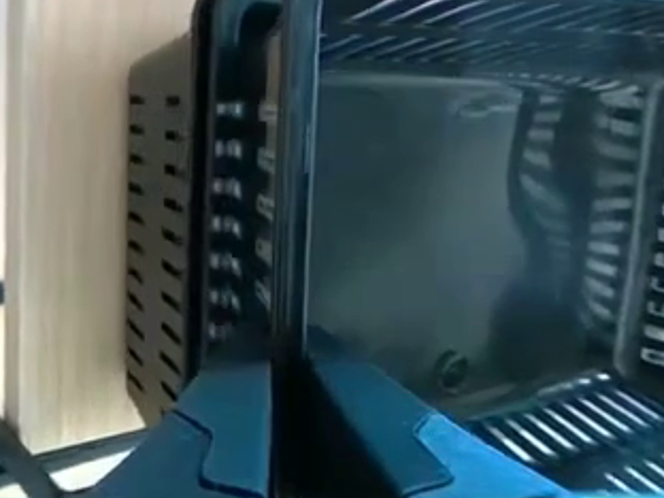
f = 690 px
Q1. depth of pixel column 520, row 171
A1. 8.1 inches from the camera.

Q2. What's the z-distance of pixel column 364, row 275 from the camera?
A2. 7.2 inches or so.

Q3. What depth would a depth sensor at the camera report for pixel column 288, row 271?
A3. It's 3.7 inches away.

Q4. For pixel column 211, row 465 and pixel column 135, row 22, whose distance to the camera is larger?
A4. Pixel column 135, row 22 lies farther out.

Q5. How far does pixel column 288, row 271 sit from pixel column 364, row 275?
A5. Around 3.6 inches, point to point.

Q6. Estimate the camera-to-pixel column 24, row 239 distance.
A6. About 6.3 inches from the camera.

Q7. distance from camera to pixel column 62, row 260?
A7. Estimated at 6.6 inches.

